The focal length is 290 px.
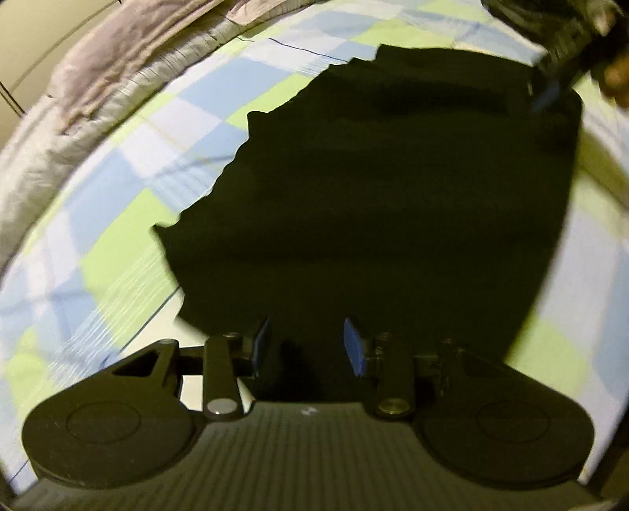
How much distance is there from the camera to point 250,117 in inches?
13.33

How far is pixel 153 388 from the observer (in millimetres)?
63

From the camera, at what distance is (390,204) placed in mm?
240

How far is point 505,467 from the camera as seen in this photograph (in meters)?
0.038

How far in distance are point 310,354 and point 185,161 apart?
1.017 ft

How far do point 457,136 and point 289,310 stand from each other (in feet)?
0.785

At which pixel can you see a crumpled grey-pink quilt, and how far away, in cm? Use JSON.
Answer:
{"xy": [98, 75], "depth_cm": 37.6}

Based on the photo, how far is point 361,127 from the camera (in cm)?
28.8

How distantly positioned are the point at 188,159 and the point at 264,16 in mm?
462

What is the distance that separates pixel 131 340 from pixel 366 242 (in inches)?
9.99

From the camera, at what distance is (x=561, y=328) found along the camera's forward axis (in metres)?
0.184

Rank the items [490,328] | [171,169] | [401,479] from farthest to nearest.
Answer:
[171,169]
[490,328]
[401,479]

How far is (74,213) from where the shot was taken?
1.250ft

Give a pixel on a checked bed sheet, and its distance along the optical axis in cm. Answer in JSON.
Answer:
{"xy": [130, 177], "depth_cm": 37.6}

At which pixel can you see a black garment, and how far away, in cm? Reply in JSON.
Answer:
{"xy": [374, 204], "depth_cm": 24.3}

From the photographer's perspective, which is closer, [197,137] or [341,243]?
[341,243]

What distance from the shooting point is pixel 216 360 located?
87 mm

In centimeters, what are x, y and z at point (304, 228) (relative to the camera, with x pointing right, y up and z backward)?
(-0.9, 2.9, -24.7)

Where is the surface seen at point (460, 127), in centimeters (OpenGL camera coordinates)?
(15.7, 14.6, -26.6)

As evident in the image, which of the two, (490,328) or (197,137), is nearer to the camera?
(490,328)
